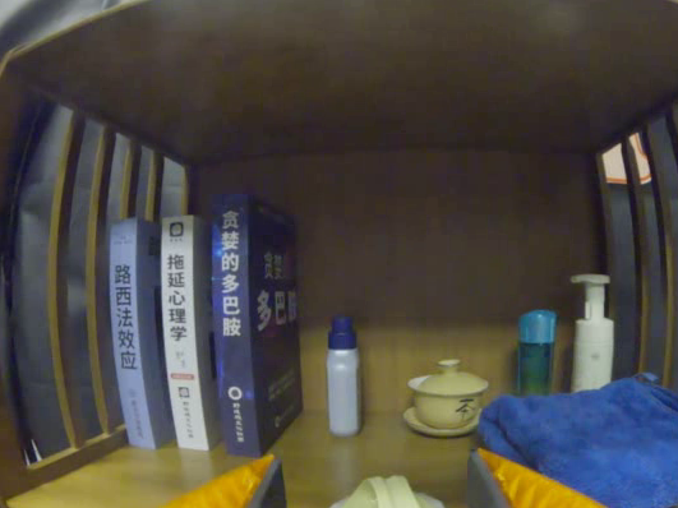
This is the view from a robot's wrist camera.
Input: The white pump bottle seen at (593, 332) is how far from the lidded tea cup seen at (447, 396)? I need it in millimeters. Just the number.
Output: 176
Input: Find the depth of the white pump bottle seen at (593, 332). I need it in millimeters. Just the number.
Output: 369
Input: distance from camera to the lidded tea cup seen at (447, 396)? I need it in millimeters. Just the number.
Output: 353
Input: the depth at the teal bottle seen at (535, 350)? I need it in millimeters. Just the number.
Output: 373
Input: Roughly how far is pixel (179, 280) from the blue cap seen at (342, 335) in the actual scene? I need it in millimeters. Just the number.
Output: 170
Input: From where this photo was taken, how far away is the wooden countertop seen at (328, 463)? I need it in millimeters. Just the number.
Output: 320
